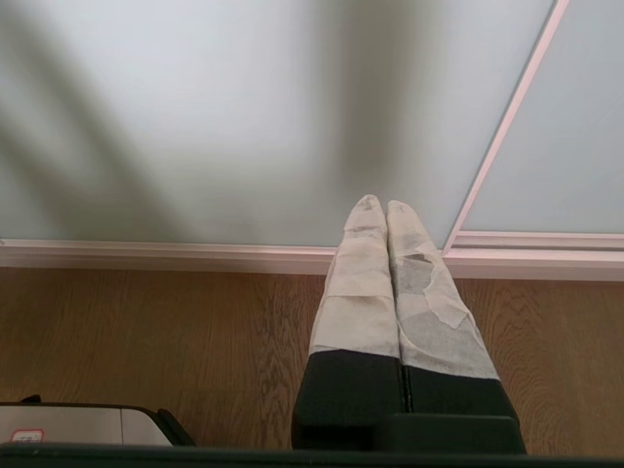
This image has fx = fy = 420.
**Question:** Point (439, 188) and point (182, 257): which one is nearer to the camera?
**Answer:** Point (439, 188)

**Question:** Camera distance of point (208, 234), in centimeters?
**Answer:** 76.1 cm

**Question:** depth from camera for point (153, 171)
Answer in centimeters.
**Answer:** 60.9 cm

